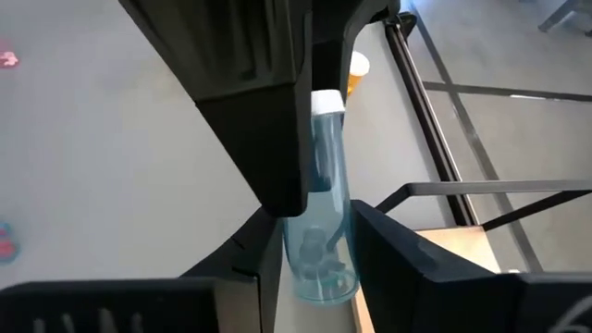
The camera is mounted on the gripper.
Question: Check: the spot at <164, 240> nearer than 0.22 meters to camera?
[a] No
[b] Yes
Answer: a

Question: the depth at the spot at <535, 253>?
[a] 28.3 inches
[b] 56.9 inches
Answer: b

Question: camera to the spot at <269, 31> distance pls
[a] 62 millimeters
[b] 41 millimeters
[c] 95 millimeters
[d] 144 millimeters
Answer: a

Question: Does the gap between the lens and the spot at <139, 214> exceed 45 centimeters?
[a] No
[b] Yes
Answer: a

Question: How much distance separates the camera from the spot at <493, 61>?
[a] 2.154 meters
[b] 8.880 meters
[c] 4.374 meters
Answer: a

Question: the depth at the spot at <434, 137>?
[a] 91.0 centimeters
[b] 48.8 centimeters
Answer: b

